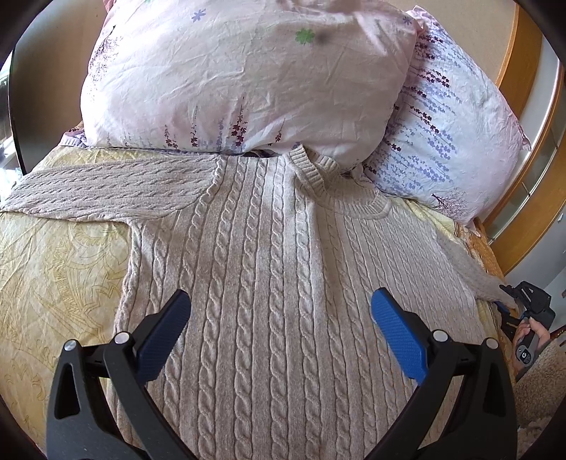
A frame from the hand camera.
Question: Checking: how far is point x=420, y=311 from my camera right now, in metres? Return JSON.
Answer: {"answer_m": 0.22}

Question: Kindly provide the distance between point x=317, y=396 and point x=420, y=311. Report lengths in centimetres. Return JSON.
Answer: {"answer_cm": 17}

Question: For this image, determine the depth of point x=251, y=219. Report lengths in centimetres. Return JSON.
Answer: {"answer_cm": 24}

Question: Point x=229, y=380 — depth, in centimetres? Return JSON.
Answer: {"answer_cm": 13}

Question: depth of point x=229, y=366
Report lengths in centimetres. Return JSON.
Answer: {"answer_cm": 13}

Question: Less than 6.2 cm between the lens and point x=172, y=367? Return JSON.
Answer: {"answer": false}

